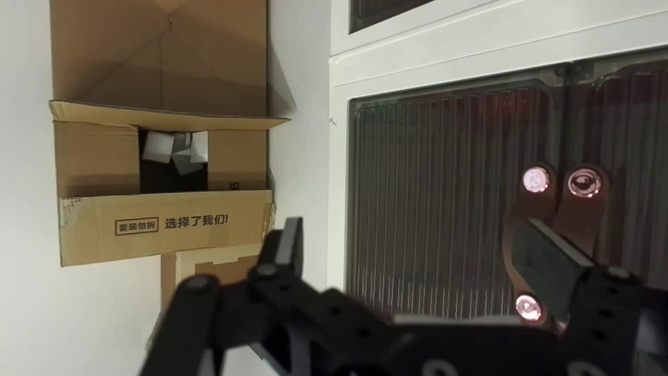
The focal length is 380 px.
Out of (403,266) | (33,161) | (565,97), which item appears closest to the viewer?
(565,97)

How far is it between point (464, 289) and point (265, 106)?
3.568 ft

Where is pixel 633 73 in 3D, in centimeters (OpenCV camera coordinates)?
(15.1, -5.8, 19.3)

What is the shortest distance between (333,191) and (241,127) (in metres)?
0.844

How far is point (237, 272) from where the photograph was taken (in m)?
1.284

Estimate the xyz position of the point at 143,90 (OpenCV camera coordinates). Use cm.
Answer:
(-51.7, -26.7, 104.1)

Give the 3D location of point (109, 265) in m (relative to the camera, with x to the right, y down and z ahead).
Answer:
(-0.722, 0.248, 1.234)

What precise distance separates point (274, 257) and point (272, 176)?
3.973 feet

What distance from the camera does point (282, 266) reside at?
11.8cm

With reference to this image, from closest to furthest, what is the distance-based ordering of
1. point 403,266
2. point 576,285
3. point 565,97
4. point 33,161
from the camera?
point 576,285
point 565,97
point 403,266
point 33,161

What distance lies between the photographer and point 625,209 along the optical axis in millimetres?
201

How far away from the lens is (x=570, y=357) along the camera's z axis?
7.5 centimetres

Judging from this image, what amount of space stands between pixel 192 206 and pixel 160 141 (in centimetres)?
25.0

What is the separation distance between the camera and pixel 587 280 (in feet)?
0.372

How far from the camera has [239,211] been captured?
1.242 metres

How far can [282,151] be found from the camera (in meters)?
1.252

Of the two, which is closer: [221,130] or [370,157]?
[370,157]

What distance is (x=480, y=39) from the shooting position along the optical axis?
9.96 inches

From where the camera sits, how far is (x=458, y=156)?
283mm

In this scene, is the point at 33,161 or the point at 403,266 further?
the point at 33,161

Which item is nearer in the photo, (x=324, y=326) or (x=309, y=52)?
(x=324, y=326)

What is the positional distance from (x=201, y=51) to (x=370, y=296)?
1000 millimetres

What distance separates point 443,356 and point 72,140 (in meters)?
1.100
